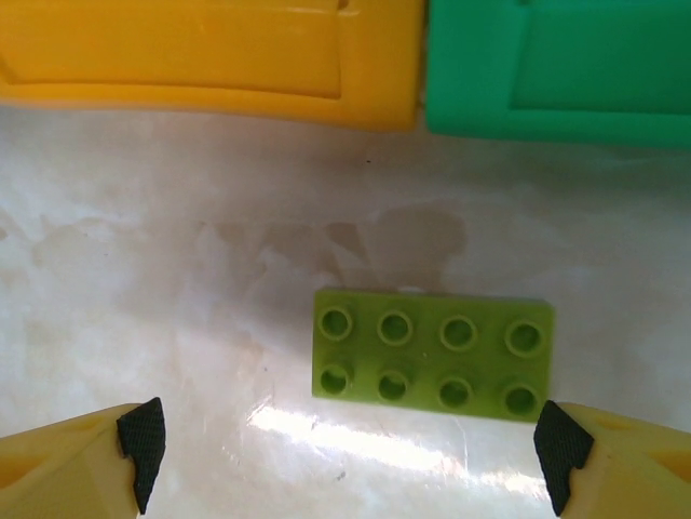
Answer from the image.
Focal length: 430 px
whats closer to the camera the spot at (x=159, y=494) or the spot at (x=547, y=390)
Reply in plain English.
The nearer one is the spot at (x=547, y=390).
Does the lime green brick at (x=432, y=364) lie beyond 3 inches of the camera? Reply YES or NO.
YES.
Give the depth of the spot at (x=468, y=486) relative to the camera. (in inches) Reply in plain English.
Somewhere near 4.9 inches.
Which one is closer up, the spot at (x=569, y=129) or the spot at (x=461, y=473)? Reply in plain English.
The spot at (x=569, y=129) sits closer.
